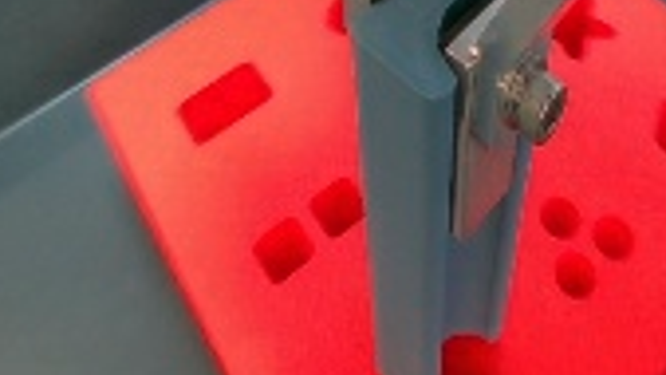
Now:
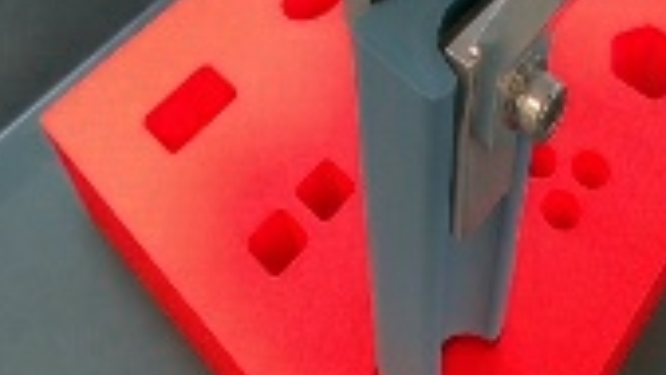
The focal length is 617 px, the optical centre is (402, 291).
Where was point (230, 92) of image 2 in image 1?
[267, 94]
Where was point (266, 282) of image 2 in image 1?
[266, 288]
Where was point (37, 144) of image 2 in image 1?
[87, 113]
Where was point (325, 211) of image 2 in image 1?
[334, 228]
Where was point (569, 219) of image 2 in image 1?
[586, 285]
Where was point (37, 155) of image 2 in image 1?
[90, 122]
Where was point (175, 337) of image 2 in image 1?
[186, 322]
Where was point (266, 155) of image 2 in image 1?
[287, 162]
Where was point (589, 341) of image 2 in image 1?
out of view
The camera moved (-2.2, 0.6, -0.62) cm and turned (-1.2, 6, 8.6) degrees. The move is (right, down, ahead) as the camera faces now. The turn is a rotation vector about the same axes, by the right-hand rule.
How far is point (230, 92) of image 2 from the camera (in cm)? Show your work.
Same point in image 1: (267, 94)
Lens distortion: small, but non-square pixels can throw off triangulation
Depth ≈ 26.9 cm
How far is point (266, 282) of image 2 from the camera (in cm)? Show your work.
Same point in image 1: (266, 288)
Lens distortion: small
Corrected for the turn = (266, 288) rotated by (1.2, -6, -8.6) degrees = (197, 301)
Parallax in x = 197 - 266 = -69 px
Pixels from centre = 197 - 402 = -205 px
Depth = (focal length * move right - pixels from centre * move ahead) / parallax = (617 * (-2.2) - (-205) * (-0.62)) / (-69) = (-1357.4 - 127.1) / (-69) = -1484.5 / (-69) = 21.5 cm
